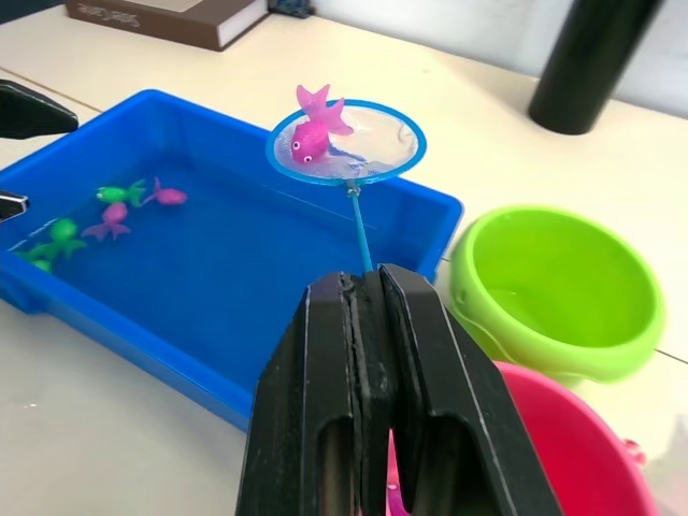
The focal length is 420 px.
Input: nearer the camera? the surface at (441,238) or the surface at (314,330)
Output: surface at (314,330)
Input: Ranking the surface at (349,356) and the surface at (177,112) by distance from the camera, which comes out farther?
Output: surface at (177,112)
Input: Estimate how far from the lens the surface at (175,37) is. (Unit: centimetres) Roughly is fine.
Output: 59
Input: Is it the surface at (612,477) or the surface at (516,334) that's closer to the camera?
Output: surface at (612,477)
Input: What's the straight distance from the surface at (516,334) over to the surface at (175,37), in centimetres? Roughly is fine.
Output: 61
